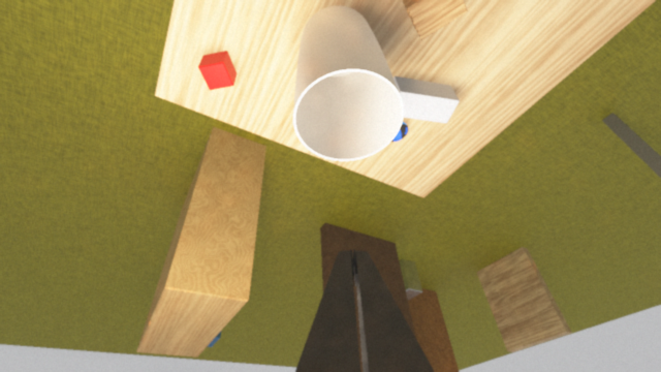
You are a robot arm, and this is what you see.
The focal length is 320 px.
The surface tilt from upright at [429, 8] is 90°.
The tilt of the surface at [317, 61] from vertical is 1°.
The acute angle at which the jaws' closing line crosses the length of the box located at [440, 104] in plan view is 12°.
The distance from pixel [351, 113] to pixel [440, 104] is 17 centimetres.
